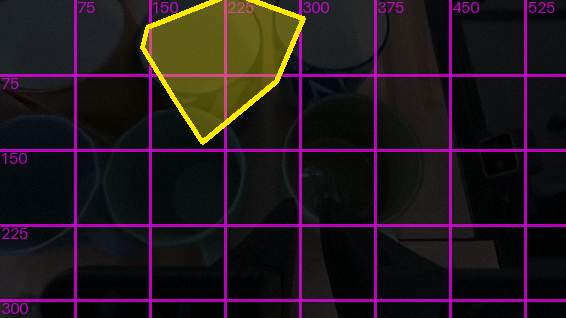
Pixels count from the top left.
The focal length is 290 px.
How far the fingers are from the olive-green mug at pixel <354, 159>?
Roughly 17.9 cm.
